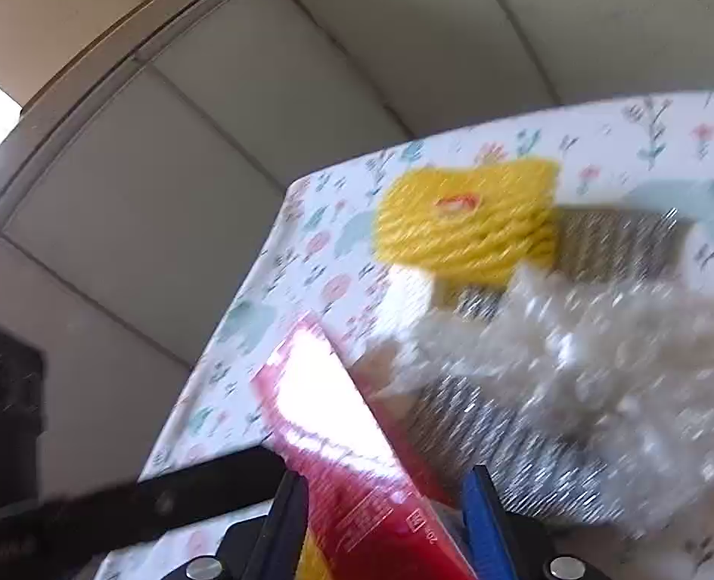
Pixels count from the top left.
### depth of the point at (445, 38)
814 millimetres.

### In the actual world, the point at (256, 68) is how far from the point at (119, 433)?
678 millimetres.

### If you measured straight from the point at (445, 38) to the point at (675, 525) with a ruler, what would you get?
918 millimetres.

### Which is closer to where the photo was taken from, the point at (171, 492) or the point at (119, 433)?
The point at (171, 492).

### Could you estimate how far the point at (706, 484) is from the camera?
74 millimetres.

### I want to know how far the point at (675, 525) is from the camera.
95 millimetres.

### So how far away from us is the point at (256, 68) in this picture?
802 millimetres.

